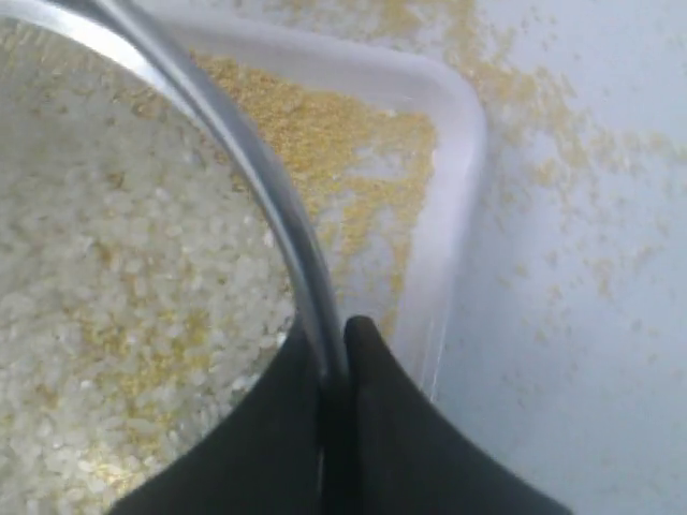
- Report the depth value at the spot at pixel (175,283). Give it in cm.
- 14.2 centimeters
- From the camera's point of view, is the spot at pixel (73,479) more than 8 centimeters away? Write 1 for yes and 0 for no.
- 1
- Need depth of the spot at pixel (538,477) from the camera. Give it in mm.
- 204 millimeters
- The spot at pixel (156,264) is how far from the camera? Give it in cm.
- 14.2 centimeters
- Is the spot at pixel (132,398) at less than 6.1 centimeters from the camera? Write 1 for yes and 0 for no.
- 0
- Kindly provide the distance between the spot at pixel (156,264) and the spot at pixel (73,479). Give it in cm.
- 6.2 centimeters
